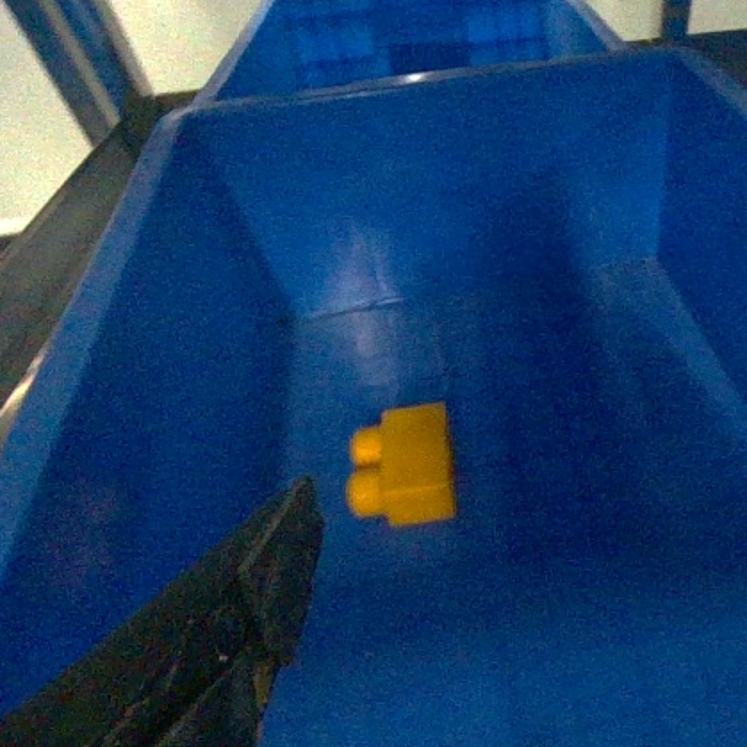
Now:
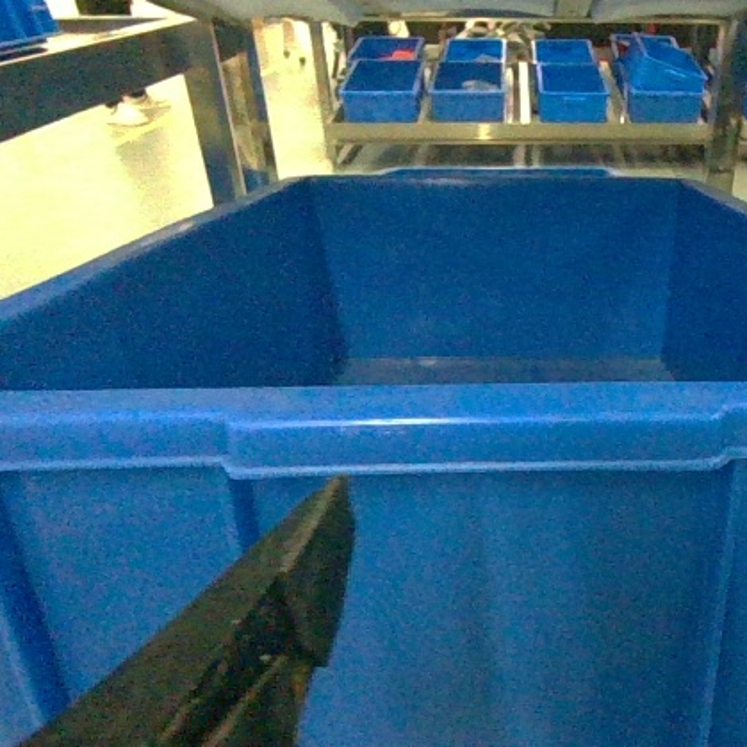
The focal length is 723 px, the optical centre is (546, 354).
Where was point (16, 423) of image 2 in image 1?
out of view
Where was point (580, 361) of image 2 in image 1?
[568, 278]
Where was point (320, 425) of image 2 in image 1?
moved
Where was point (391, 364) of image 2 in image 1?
[351, 315]
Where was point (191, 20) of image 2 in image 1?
out of view
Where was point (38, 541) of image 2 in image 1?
out of view
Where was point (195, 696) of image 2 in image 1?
on the gripper
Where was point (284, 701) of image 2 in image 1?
on the gripper
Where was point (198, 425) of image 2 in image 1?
out of view
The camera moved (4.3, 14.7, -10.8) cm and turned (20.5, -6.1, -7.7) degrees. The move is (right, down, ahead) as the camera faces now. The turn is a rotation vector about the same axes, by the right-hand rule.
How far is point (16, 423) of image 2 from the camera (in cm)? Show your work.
Match in image 1: out of view, so can't triangulate
Estimated depth ≈ 17.5 cm
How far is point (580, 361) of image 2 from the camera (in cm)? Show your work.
Match in image 1: (568, 278)
Lens distortion: small
With the camera's turn undone = (568, 278) rotated by (-20.5, 6.1, 7.7) degrees = (640, 550)
Parallax in y = 550 − 361 = 189 px
Pixels from centre = 550 − 354 = 196 px
Depth = (focal length × move down − pixels from centre × move ahead) / parallax = (723 × 14.7 − 196 × (-10.8)) / 189 = (10628.1 − (-2116.8)) / 189 = 12744.9 / 189 = 67.4 cm
